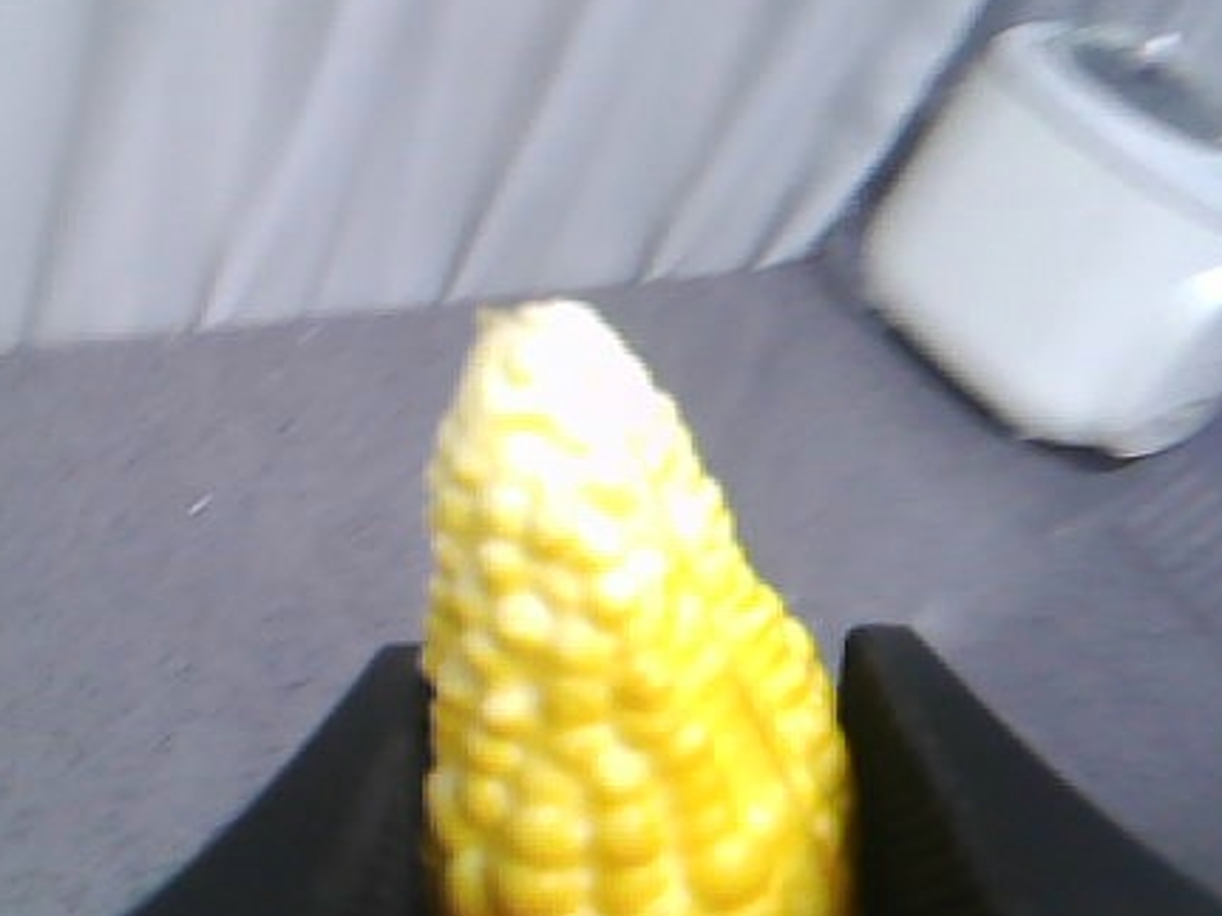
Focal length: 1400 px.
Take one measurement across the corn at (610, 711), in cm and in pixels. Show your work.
True span ≈ 3.0 cm
Edge pixels: (434, 720), (831, 702)
Span in the image = √((831 − 434)² + (720 − 702)²) = 397 px
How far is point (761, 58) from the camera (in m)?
0.709
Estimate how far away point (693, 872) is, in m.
0.096
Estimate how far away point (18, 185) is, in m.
0.502
